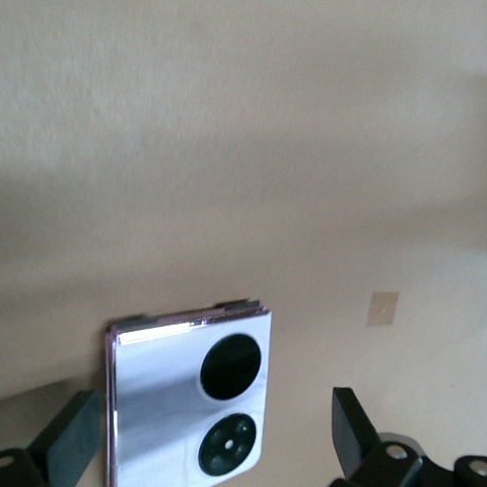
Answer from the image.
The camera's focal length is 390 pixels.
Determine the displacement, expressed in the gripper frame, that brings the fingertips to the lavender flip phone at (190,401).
left by 1.3 cm / down by 0.7 cm / forward by 0.9 cm
